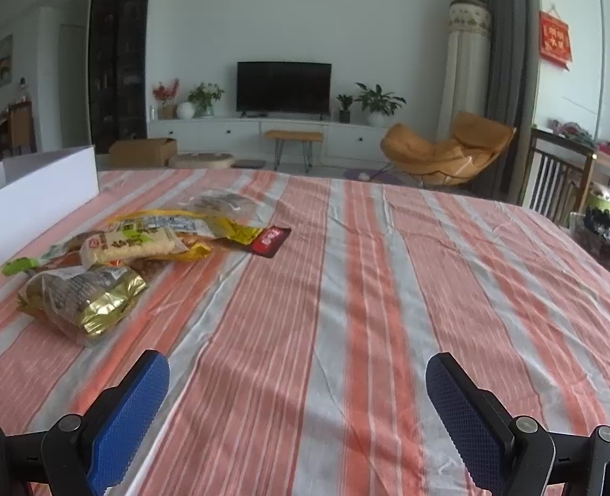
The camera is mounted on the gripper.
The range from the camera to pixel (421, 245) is 43cm.
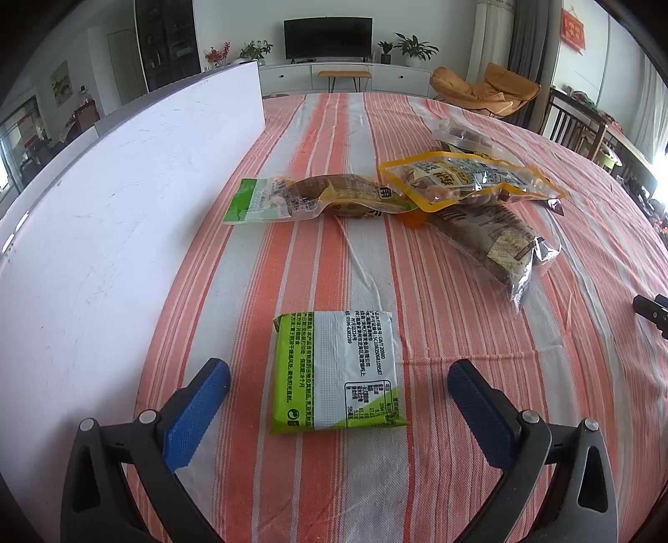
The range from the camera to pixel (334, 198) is 15cm.
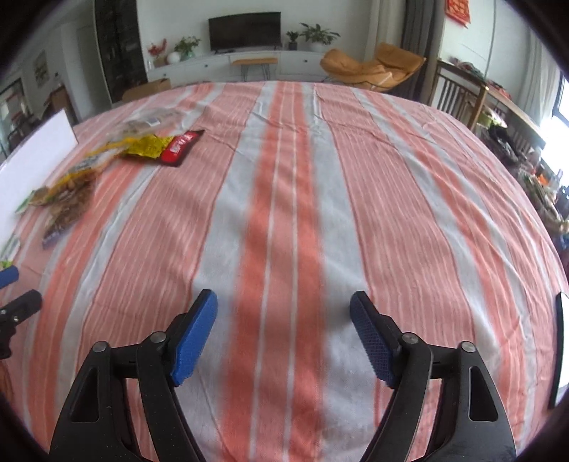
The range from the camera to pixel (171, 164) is 21cm.
